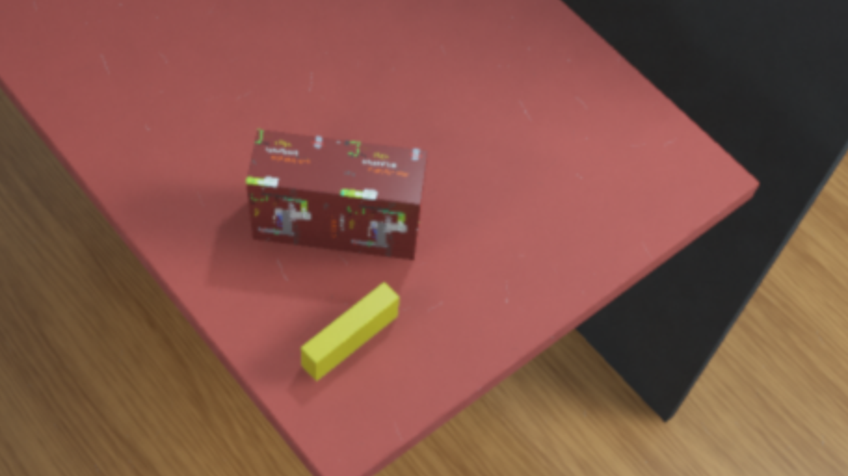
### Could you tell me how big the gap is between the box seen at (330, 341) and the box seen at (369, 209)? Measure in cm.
~5 centimetres

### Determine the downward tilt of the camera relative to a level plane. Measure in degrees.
~59 degrees

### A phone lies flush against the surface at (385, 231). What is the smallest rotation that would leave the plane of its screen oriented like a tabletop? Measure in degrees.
~90 degrees

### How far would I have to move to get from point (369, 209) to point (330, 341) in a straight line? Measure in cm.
~13 centimetres

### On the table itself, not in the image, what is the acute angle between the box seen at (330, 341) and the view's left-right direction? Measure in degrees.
~43 degrees

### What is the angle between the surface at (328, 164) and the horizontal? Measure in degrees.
~0 degrees

